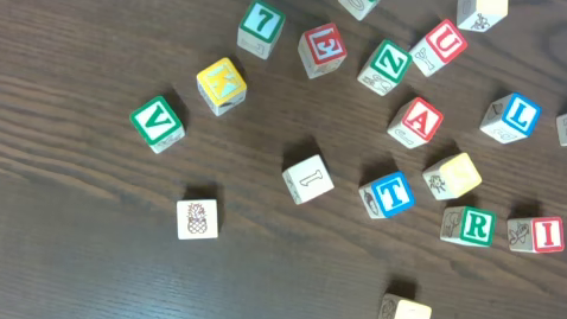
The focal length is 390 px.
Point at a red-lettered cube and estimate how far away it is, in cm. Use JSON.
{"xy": [415, 123], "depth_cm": 32.4}
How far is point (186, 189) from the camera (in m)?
0.329
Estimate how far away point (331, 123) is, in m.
0.347
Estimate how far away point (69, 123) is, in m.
0.320
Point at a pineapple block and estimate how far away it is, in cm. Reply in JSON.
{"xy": [197, 210], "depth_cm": 29.8}
